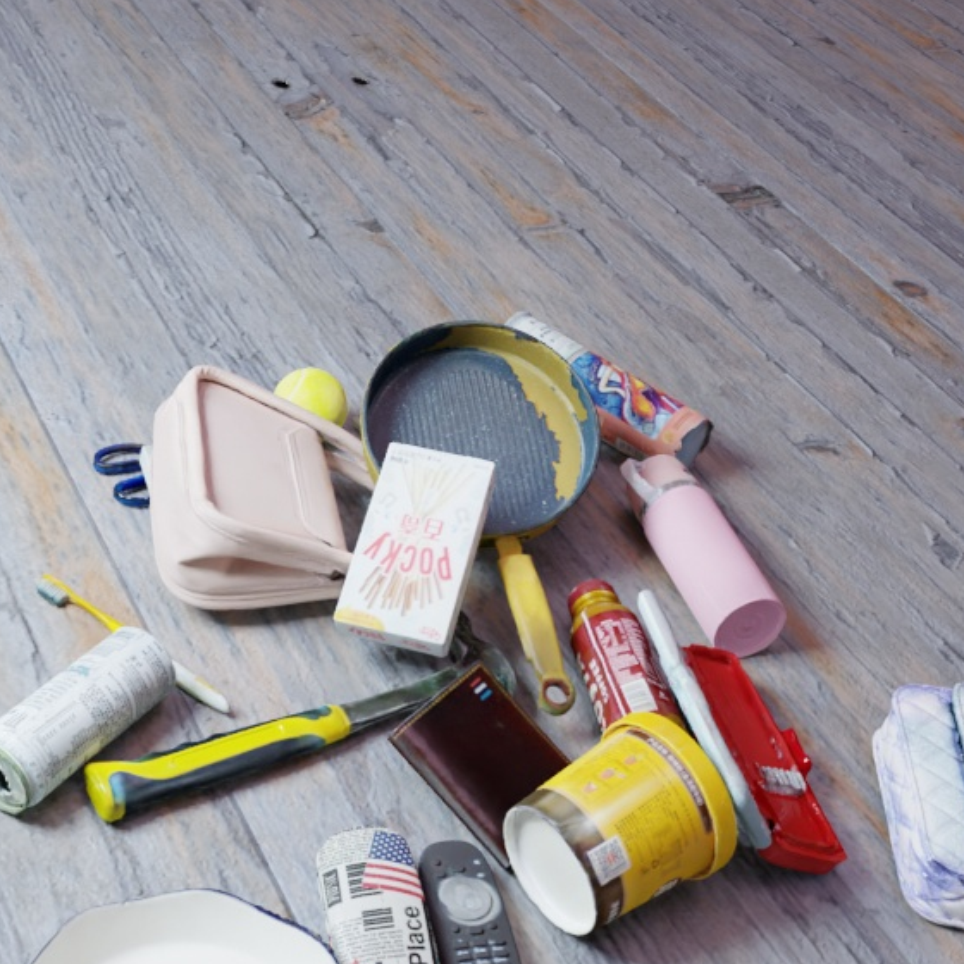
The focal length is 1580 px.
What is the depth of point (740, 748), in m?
1.10
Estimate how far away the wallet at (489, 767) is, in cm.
109.3
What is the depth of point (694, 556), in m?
1.29
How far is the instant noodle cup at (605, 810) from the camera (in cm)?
103.6
